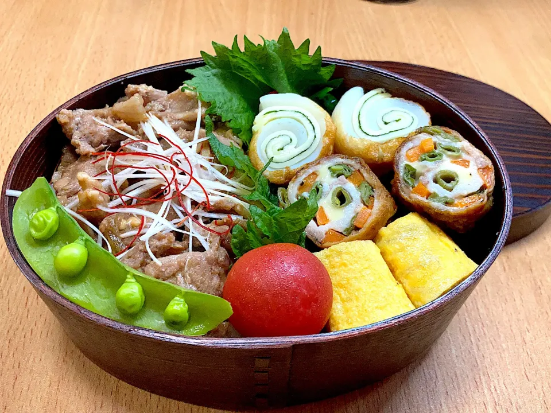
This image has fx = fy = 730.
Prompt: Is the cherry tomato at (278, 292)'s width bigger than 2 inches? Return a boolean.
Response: false

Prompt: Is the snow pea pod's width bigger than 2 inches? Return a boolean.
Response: false

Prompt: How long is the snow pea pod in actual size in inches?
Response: 2.8

